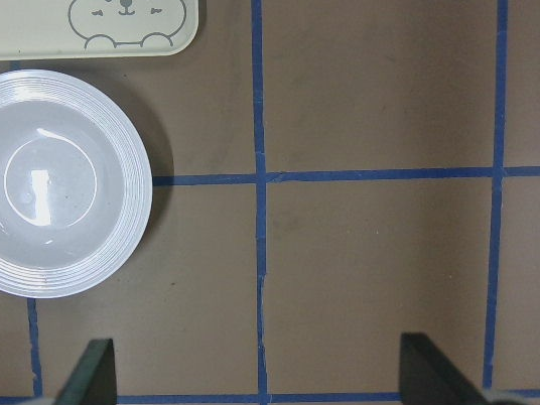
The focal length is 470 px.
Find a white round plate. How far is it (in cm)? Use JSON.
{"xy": [39, 181], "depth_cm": 47.6}
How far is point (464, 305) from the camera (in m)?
0.486
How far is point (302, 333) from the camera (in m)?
0.494
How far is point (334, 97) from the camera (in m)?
0.464
